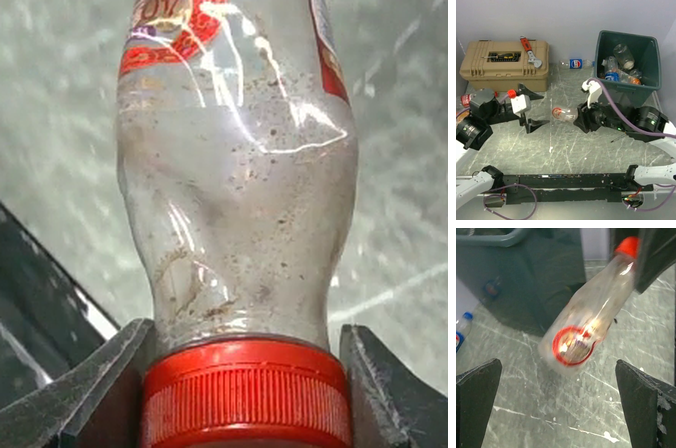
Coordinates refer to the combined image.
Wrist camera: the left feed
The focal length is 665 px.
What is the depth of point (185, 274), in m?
0.134
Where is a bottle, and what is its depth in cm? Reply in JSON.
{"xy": [239, 164], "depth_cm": 14.4}
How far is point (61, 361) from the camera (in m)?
0.501
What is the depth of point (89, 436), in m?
0.090
